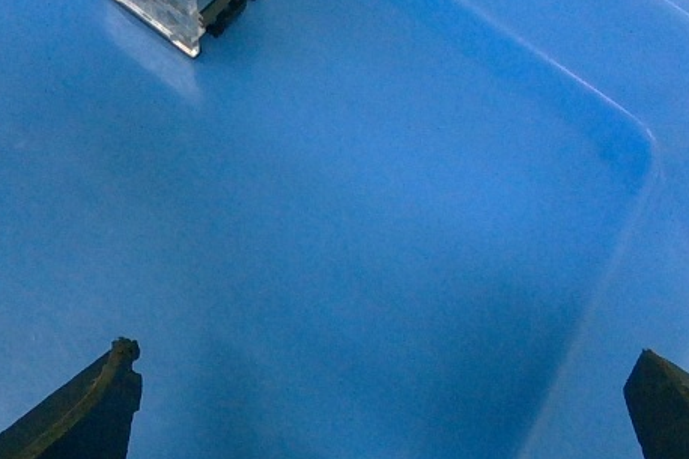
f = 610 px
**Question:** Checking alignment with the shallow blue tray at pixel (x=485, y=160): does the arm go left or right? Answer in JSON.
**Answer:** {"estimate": "right"}

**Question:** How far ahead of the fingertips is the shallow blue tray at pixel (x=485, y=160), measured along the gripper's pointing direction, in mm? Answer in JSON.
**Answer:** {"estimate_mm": 77}

